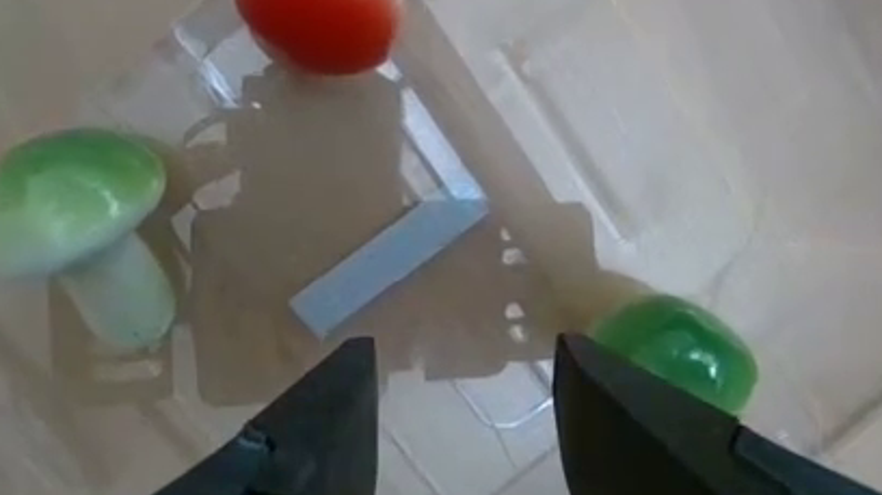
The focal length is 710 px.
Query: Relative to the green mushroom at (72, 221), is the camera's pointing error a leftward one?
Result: no
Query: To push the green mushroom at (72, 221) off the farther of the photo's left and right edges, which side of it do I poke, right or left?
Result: left
